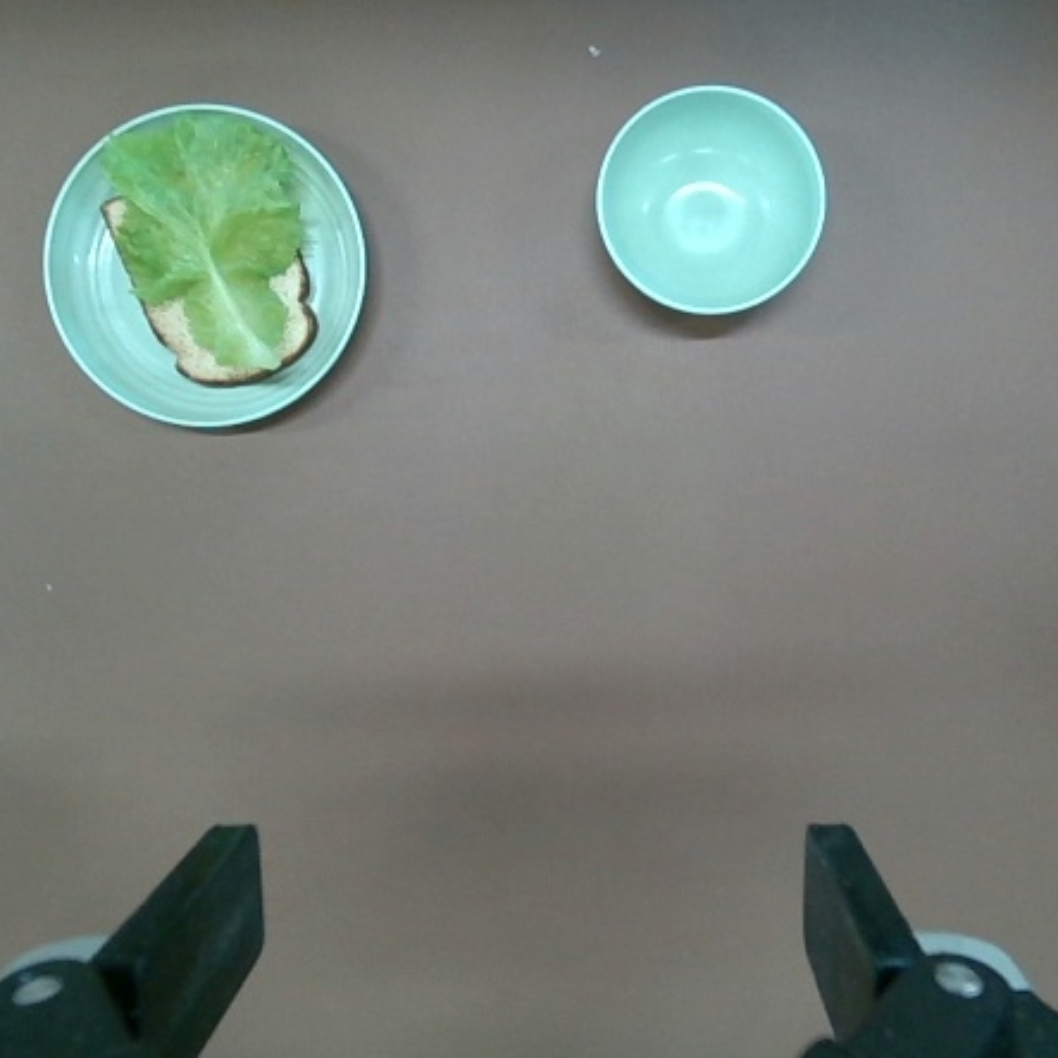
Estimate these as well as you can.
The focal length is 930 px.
Operator: As a diptych made by cutting this image in two, which panel shows the pale green bowl at column 711, row 187, right or left?
Robot: Right
Operator: Which side edge of the image is the pale green bowl at column 711, row 187 not close to, right or left?
Robot: Left
